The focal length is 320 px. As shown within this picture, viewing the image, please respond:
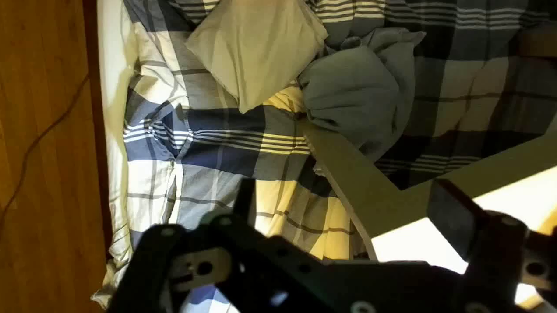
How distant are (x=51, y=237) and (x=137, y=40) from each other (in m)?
1.09

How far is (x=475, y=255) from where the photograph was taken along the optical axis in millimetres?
90

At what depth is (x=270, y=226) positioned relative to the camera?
27.66 inches

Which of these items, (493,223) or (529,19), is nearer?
(493,223)

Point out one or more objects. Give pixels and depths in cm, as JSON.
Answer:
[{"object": "counter", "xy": [398, 209], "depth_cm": 28.6}]

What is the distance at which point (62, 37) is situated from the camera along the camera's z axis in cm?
101.9

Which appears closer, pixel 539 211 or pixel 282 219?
pixel 539 211

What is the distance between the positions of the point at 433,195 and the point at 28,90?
1.30 m

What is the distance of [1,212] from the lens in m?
1.21

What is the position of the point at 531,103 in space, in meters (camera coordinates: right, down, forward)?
(0.505, -0.107, 0.640)

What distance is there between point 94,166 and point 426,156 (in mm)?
1109

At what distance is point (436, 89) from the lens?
638 millimetres

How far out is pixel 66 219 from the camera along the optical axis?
1.24m

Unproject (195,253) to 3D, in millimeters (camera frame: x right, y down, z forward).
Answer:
(-28, 33, 111)

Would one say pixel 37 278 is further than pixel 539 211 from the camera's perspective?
Yes

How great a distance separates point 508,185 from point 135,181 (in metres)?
0.63

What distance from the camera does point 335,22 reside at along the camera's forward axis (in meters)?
0.54

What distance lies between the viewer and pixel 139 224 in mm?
686
